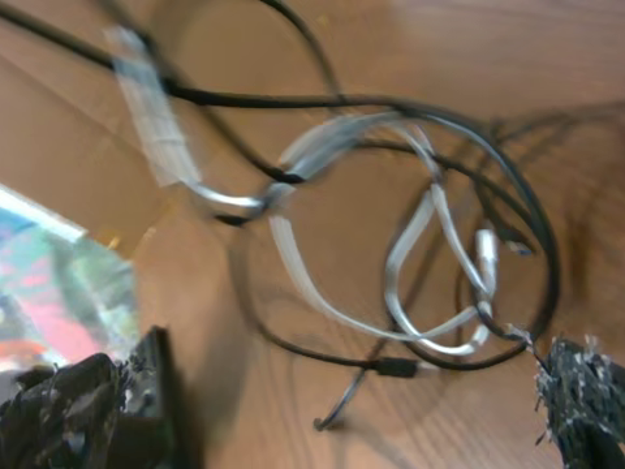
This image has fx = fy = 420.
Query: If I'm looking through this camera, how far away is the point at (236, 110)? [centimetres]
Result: 89.9
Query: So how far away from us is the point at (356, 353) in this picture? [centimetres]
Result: 36.9
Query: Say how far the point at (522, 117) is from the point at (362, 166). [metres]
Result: 0.186
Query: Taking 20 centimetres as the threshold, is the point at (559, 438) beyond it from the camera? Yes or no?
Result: no
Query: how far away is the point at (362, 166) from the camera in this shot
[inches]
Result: 20.0
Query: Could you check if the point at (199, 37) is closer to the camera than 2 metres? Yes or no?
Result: yes
